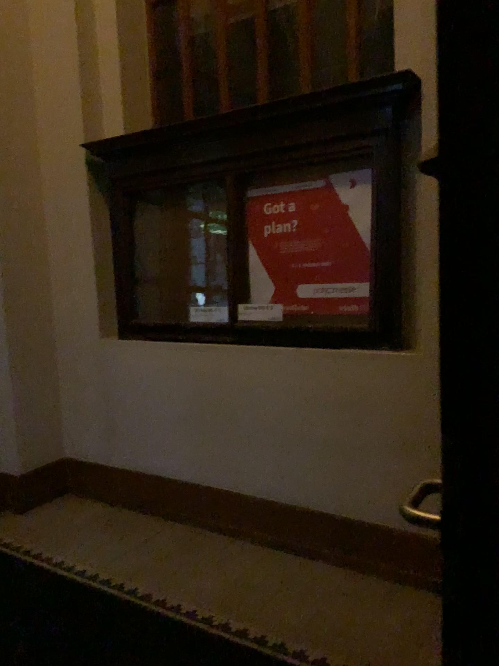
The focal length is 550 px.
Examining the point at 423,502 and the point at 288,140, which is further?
the point at 288,140

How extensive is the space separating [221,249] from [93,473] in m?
1.58

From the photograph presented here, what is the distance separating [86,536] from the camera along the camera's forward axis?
2.80 metres

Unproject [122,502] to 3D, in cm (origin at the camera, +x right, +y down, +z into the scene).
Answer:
(-73, 101, 317)

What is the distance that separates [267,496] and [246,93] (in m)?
2.22

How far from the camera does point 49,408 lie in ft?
11.0

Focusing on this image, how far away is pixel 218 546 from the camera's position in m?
2.64

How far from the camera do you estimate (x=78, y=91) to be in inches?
122

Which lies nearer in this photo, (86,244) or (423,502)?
(423,502)

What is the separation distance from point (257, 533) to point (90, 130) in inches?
92.3

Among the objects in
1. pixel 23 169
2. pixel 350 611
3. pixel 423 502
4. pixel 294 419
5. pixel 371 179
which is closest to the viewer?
pixel 423 502

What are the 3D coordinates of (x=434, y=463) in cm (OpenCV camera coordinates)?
(76, 56, 225)

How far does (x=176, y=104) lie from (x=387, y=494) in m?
2.43

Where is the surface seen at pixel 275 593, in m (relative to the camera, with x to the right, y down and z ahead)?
(0.11, 1.09, 2.24)

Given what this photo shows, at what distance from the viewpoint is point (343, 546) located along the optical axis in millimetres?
2449

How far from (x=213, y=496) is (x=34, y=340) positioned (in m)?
1.39

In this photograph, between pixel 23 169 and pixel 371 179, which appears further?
pixel 23 169

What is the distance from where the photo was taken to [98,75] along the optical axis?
3.06 m

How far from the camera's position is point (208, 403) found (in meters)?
2.83

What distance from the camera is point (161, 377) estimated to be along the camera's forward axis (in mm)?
2992

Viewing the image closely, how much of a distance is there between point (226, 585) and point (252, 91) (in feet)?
8.40

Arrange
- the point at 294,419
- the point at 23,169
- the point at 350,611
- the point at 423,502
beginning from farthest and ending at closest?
the point at 23,169, the point at 294,419, the point at 350,611, the point at 423,502

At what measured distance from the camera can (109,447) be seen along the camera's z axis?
3271mm
